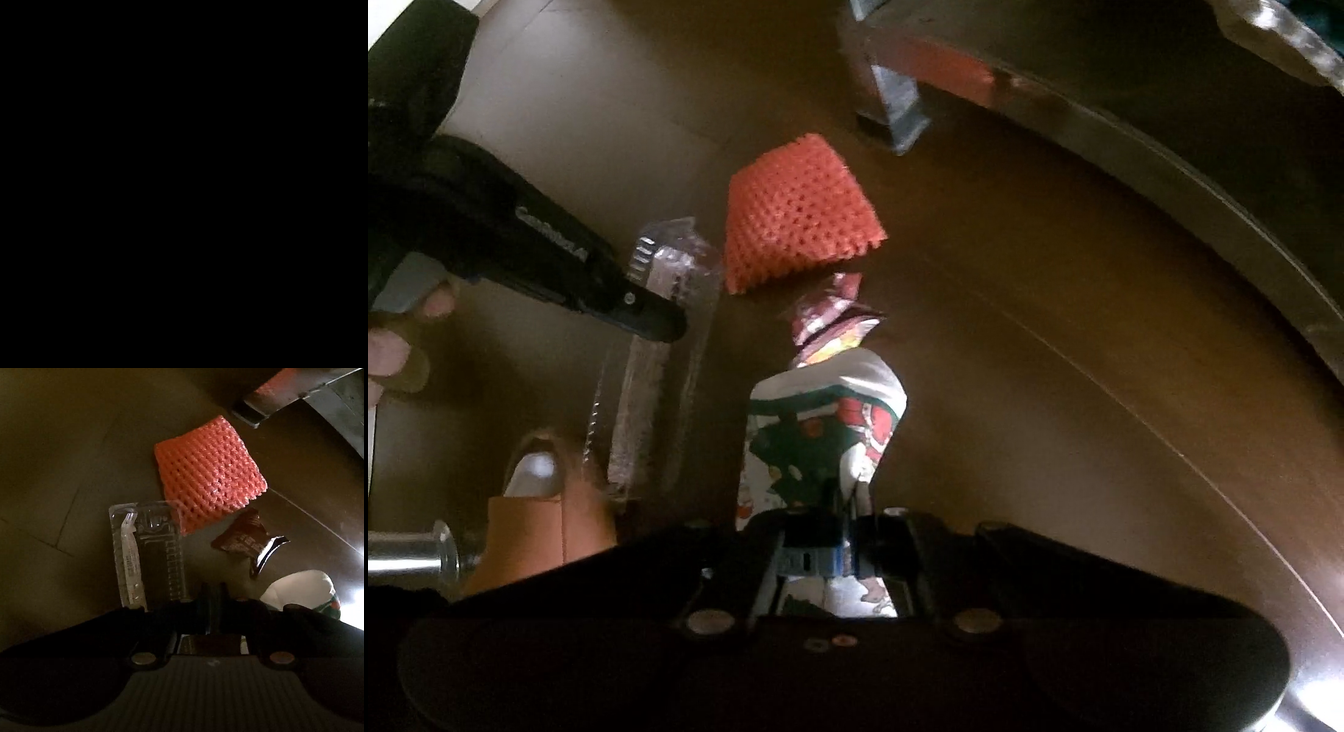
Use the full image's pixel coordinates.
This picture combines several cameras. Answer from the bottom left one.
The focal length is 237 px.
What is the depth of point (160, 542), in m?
0.222
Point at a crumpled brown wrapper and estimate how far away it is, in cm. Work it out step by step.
Position in the image: (245, 541)
Opposite edges: (230, 524), (268, 559)
Span in pixels = √((268 - 230)² + (559 - 524)²) = 52 px
Actual span ≈ 5.4 cm
Depth = focal length × actual span / span in pixels = 237 × 5.4 / 52 = 24.6 cm
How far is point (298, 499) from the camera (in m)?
0.282
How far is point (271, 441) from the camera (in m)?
0.259
